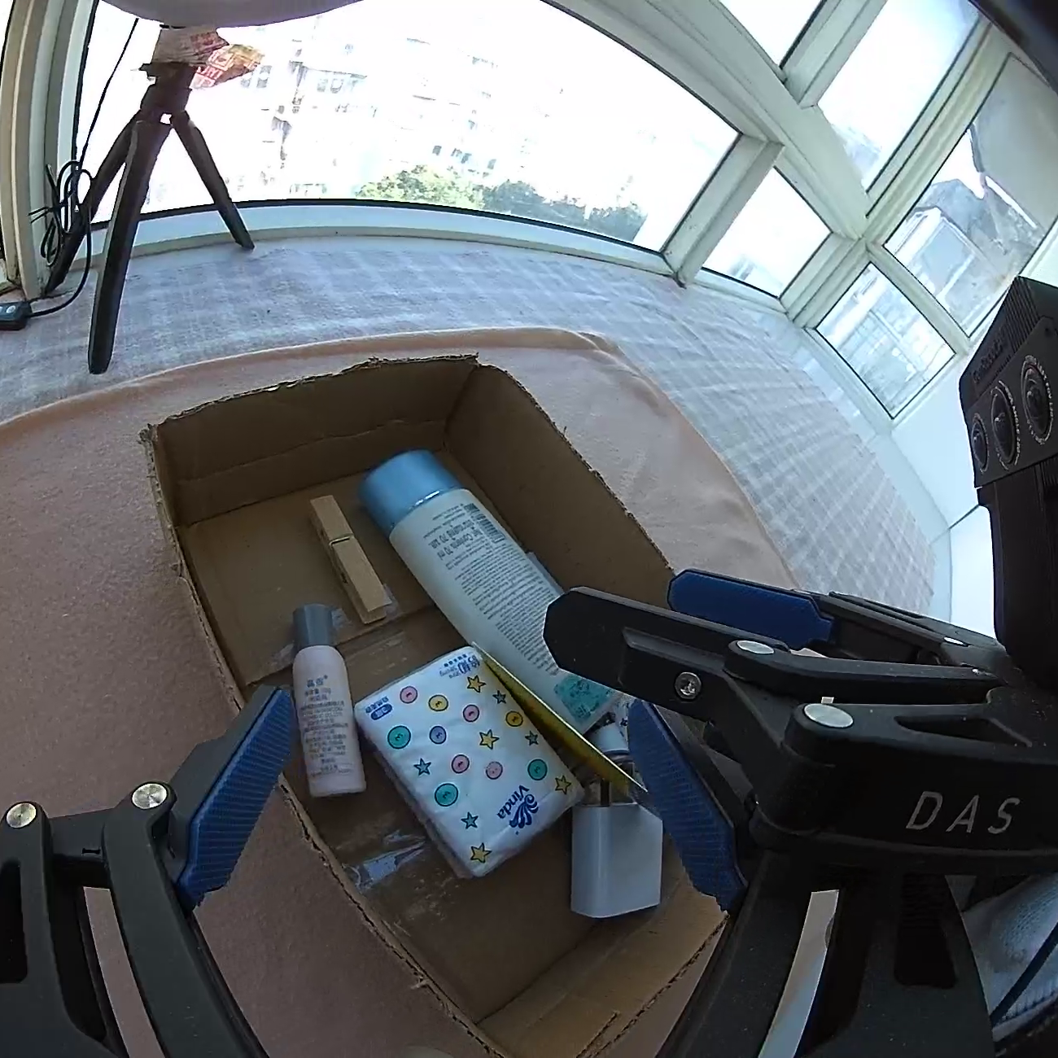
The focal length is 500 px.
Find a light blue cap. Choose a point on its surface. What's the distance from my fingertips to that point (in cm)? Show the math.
Where the fingertips would meet: at (460, 685), depth ~ 13.1 cm
Light blue cap: at (411, 479), depth ~ 21.7 cm
Ahead = object depth - fingertip depth = 21.7 - 13.1 = 8.6 cm
Right of the fingertips ~ -2.2 cm
Down from the fingertips ~ -6.8 cm
Straight-line distance = sqrt(ahead**2 + right**2 + down**2) = sqrt(8.6**2 + (-2.2)**2 + (-6.8)**2) = 11.2 cm
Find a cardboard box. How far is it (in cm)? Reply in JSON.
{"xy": [538, 978], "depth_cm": 14.8}
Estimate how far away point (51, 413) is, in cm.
20.2
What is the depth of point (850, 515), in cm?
50.2
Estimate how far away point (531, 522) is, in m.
0.252
